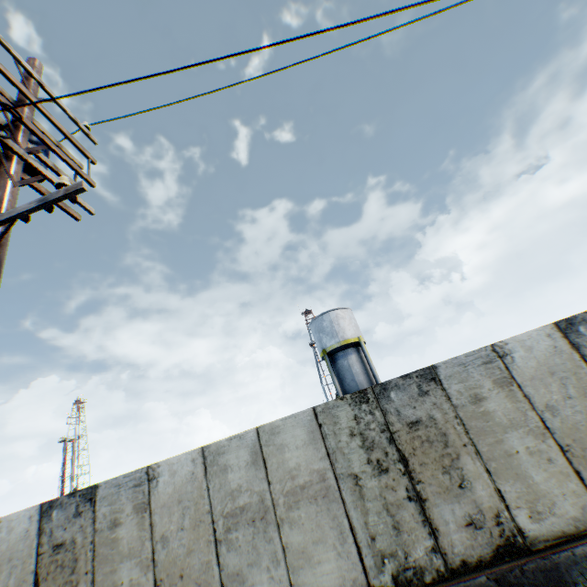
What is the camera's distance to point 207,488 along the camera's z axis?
18.6 feet

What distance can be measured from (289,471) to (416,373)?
10.1 feet

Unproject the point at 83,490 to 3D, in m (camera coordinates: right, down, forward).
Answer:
(-4.38, 4.11, 6.14)

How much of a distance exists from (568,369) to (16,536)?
11237mm

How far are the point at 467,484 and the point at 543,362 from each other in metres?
2.60

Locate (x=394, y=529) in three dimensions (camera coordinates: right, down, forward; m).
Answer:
(1.67, 3.89, 4.83)

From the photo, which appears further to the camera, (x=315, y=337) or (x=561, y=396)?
(x=315, y=337)

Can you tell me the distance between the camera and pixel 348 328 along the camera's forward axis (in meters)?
24.5

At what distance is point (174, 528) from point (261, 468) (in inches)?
76.4

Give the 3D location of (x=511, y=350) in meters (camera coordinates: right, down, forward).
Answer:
(4.14, 1.09, 5.57)

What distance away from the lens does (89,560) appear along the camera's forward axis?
5566mm

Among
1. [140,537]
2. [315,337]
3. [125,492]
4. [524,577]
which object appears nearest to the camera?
[524,577]

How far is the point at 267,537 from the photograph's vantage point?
515 cm

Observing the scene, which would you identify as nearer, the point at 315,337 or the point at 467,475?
the point at 467,475

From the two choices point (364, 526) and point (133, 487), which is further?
point (133, 487)

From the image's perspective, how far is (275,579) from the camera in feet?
16.0

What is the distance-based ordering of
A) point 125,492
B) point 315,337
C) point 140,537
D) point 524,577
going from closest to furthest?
1. point 524,577
2. point 140,537
3. point 125,492
4. point 315,337

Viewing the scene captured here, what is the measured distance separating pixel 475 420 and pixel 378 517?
2379 millimetres

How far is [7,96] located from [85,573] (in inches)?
323

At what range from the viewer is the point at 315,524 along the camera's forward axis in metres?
5.08

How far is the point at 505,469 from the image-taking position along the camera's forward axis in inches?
191

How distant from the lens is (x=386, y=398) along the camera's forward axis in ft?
18.6

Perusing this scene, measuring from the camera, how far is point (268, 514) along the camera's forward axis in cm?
529
